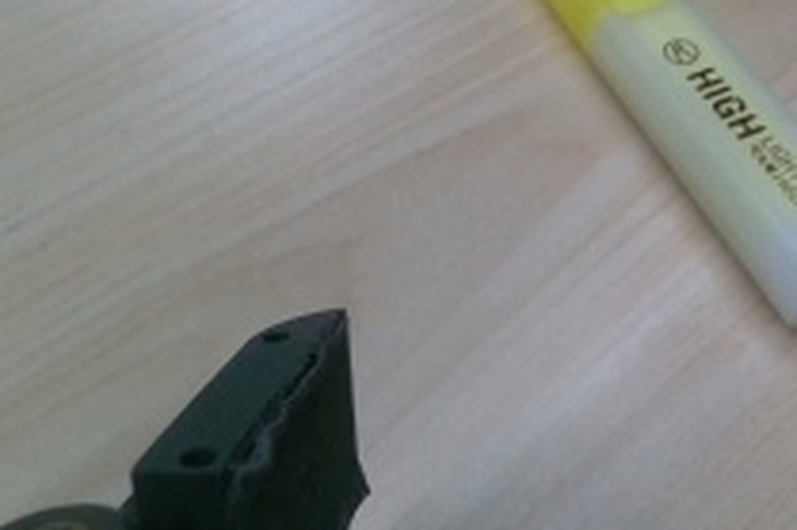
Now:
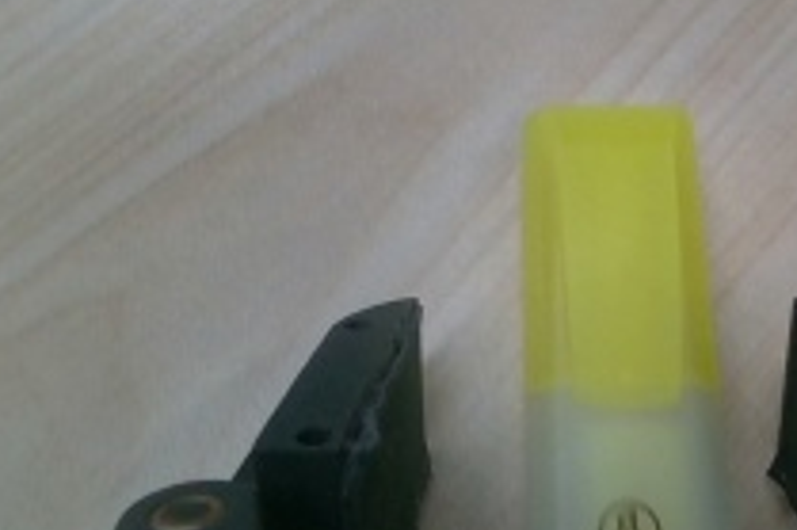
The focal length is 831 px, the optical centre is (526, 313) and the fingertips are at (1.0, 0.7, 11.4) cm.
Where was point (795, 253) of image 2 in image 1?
out of view
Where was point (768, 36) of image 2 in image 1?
out of view
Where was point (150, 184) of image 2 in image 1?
[377, 171]
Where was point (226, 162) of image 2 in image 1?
[433, 162]
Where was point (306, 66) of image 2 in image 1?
[495, 107]
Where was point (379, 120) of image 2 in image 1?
[547, 147]
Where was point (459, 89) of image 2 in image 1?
[607, 133]
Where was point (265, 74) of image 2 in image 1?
[464, 108]
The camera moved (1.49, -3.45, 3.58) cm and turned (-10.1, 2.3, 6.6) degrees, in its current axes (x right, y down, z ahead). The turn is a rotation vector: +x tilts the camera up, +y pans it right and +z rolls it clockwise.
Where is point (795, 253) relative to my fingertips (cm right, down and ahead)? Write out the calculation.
Same point in image 1: out of view, so can't triangulate
Estimated depth ≈ 12.3 cm
Right of the camera = (x - centre x) × depth / focal length = (795 - 526) × 12.3 / 831 = 4.0 cm
Down from the camera = (y - centre y) × depth / focal length = (253 - 313) × 12.3 / 831 = -0.9 cm
Offset = (right, down, depth) - fingertips = (4.0, -0.9, 12.3) - (1.0, 0.7, 11.4) = (3.0, -1.6, 0.9) cm
Between the fingers? maybe
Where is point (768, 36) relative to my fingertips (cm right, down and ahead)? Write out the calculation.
Same point in image 1: out of view, so can't triangulate
Estimated depth ≈ 13.5 cm
Right of the camera = (x - centre x) × depth / focal length = (768 - 526) × 13.5 / 831 = 3.9 cm
Down from the camera = (y - centre y) × depth / focal length = (36 - 313) × 13.5 / 831 = -4.5 cm
Offset = (right, down, depth) - fingertips = (3.9, -4.5, 13.5) - (1.0, 0.7, 11.4) = (2.9, -5.2, 2.1) cm
Between the fingers? no
